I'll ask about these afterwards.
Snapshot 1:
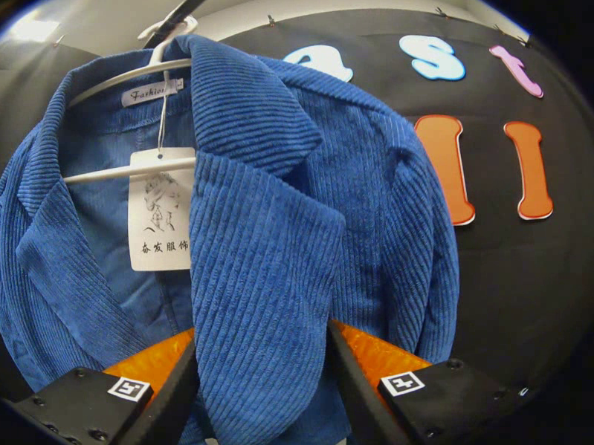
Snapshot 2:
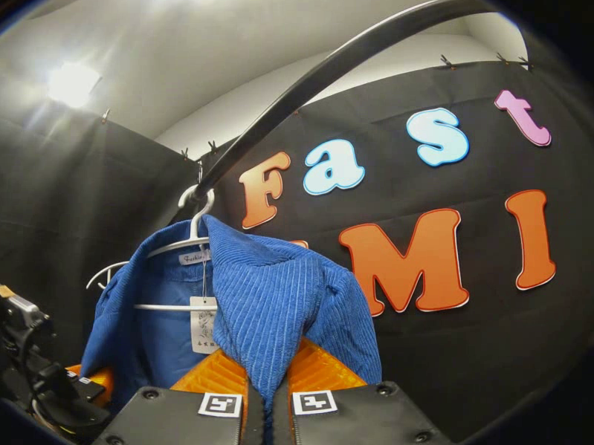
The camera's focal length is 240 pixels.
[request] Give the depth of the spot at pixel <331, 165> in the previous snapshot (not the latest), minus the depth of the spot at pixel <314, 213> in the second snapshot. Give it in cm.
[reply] -58.8 cm.
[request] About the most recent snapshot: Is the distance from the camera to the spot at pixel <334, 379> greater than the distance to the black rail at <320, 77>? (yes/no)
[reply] No.
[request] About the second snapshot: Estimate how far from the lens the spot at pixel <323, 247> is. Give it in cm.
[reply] 67.6 cm.
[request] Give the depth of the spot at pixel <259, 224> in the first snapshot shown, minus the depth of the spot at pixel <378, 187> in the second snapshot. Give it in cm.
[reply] -54.6 cm.
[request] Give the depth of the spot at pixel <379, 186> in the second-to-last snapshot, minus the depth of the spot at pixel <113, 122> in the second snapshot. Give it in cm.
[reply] -65.8 cm.
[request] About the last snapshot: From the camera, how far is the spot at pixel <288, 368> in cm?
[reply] 9.0 cm.
